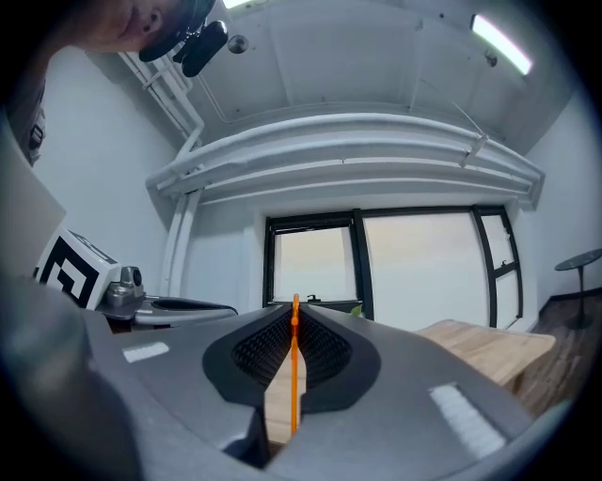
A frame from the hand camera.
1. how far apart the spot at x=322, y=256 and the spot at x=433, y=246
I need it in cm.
111.3 cm
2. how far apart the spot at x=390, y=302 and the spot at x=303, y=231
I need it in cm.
101.7 cm
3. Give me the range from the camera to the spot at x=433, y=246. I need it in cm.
109.2 cm
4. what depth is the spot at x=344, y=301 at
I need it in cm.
111.0 cm
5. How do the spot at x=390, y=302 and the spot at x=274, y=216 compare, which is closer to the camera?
the spot at x=390, y=302
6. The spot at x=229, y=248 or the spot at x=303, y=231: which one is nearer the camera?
the spot at x=229, y=248
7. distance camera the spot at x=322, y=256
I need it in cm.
127.5 cm
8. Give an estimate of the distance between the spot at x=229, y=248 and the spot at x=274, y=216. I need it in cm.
54.2 cm
